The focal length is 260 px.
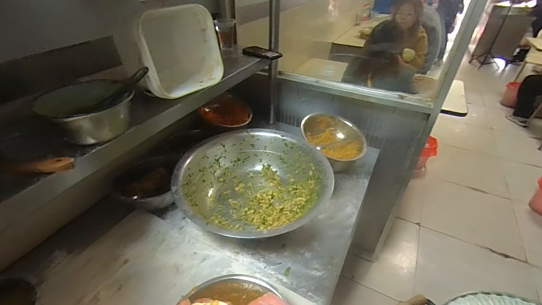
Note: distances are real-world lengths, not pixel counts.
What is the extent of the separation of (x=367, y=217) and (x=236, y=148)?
83.6cm

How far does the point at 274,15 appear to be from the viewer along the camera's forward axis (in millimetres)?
1066

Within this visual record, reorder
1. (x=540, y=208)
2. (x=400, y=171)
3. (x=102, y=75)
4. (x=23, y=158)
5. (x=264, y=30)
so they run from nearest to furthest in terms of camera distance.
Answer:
1. (x=23, y=158)
2. (x=102, y=75)
3. (x=400, y=171)
4. (x=264, y=30)
5. (x=540, y=208)

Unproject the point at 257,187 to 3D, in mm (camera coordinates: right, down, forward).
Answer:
(-49, 127, 976)

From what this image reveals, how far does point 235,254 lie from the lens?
755 millimetres

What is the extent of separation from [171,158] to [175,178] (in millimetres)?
214

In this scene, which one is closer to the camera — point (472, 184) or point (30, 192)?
point (30, 192)

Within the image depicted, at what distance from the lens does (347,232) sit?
2.690 feet

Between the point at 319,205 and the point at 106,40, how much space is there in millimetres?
720

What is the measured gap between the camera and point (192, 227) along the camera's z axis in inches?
32.52

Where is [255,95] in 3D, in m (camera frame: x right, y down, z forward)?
(-0.076, -0.292, 1.347)

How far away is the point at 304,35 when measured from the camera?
2.324 meters

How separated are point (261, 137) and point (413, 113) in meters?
0.623

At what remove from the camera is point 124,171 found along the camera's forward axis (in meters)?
0.841

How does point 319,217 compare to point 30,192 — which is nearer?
point 30,192

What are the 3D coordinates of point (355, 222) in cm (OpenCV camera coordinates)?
(27.4, 22.8, 86.0)

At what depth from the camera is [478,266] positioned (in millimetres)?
1660

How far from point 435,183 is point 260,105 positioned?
141.8cm

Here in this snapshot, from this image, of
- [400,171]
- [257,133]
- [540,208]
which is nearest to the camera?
[257,133]

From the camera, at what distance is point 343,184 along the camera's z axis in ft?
3.229

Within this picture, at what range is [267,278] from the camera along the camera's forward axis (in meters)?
0.693

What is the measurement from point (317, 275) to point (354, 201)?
30.7cm
